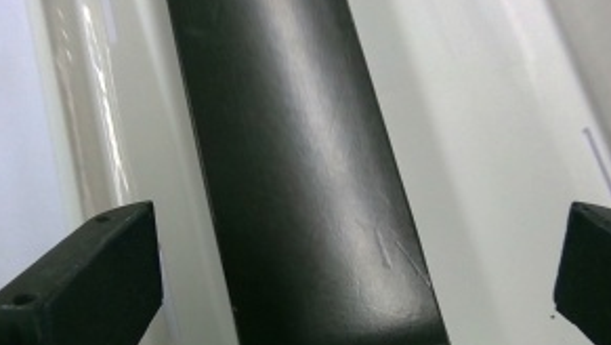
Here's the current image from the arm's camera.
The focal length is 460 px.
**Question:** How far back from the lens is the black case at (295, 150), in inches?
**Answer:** about 4.5 inches

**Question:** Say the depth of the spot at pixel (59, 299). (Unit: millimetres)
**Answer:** about 63 millimetres

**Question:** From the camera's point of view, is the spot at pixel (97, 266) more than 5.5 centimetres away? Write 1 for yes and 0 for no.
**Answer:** 1

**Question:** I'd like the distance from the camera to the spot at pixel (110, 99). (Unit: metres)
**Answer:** about 0.174 metres

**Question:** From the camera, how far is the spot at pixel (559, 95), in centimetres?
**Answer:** about 18.7 centimetres

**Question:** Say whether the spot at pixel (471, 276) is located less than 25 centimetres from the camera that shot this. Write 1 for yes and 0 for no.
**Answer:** 1

